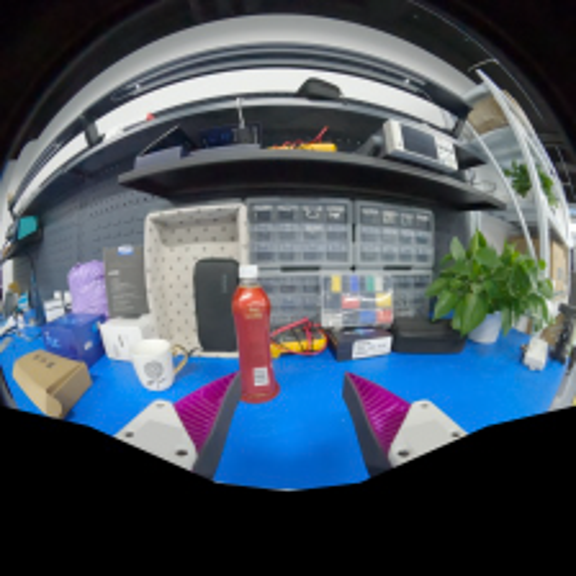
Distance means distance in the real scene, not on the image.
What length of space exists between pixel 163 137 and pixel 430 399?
841mm

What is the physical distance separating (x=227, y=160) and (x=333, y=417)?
513 millimetres

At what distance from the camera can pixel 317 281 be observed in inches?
23.57

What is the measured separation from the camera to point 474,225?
0.736 metres

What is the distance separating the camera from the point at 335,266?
0.594 meters

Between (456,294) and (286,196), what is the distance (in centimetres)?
59.8

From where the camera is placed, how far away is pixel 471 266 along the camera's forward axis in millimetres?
426

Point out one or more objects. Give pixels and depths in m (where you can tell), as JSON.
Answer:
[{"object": "potted plant", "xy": [484, 284]}, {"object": "white cup", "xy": [155, 366], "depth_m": 0.329}, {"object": "brown box", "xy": [50, 381]}, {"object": "drawer cabinet", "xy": [348, 253], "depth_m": 0.587}, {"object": "shelf", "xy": [284, 168], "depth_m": 0.478}, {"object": "black panel", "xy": [217, 304], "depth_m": 0.495}]

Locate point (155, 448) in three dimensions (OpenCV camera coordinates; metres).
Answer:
(-0.049, 0.059, 0.053)

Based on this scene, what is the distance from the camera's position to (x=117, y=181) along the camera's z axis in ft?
2.120

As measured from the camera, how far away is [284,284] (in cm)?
59.7

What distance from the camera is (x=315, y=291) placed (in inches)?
23.76

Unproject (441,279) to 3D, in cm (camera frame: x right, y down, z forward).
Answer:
(43.0, -2.2, 53.2)

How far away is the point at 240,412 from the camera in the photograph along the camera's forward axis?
0.315m

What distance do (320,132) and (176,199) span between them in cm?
55.5

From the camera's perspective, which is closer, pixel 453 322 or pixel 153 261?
pixel 453 322

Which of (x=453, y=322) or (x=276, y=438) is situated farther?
(x=453, y=322)

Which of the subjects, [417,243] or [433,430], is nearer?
[433,430]
